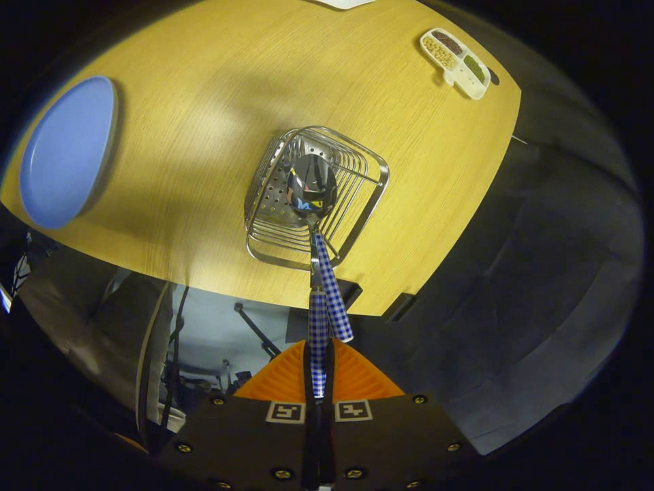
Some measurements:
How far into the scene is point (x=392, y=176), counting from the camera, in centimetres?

Roughly 26.4 cm from the viewpoint.

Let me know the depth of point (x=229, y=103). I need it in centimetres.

Somewhere near 15.5 cm.

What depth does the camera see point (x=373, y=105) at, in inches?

Maybe 8.0 in.

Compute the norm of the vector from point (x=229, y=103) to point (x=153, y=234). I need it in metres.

Roughly 0.178 m in a straight line.

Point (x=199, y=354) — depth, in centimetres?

121.3 cm.

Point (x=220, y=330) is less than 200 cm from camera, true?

Yes.

